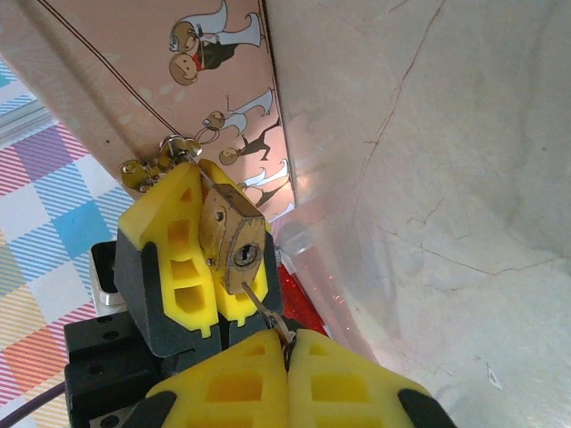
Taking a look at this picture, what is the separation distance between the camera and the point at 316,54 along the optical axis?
0.12 m

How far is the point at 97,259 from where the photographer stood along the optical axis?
199mm

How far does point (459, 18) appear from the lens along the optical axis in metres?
0.07

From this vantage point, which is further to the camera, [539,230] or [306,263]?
[306,263]

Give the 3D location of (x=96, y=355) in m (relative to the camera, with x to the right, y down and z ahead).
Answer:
(-0.077, 0.058, 0.144)

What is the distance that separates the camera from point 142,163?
0.509 feet

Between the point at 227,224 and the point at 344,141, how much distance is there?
5.6 centimetres

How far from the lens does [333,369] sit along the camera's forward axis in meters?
0.07

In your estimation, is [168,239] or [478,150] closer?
[478,150]

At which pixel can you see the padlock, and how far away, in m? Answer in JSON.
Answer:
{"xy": [231, 237], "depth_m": 0.112}

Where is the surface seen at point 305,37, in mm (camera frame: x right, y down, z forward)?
(7, -60, 122)

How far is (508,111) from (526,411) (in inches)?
4.07

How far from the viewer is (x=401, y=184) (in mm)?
114

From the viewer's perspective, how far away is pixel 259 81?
16.1 cm

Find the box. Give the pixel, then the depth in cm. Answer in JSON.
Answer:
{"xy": [131, 79], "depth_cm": 13.0}

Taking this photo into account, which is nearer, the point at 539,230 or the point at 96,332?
the point at 539,230

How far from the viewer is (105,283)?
0.623 feet

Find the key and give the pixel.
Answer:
(264, 309)

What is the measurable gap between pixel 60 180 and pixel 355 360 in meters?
0.78

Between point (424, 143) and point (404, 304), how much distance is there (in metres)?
0.10
